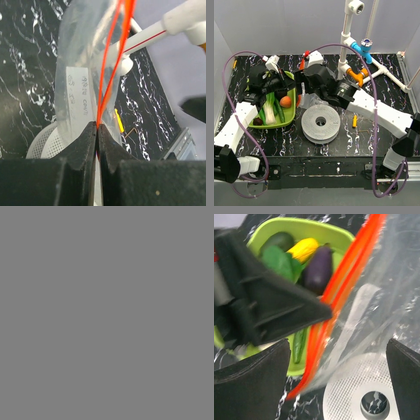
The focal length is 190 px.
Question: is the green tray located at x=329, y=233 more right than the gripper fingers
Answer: Nope.

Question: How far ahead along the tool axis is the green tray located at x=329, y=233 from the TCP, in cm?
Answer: Approx. 37.0 centimeters.

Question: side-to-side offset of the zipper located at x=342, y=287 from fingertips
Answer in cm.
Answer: Right 1.1 centimeters.

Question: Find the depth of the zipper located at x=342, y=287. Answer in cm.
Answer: Approx. 19.5 centimeters.

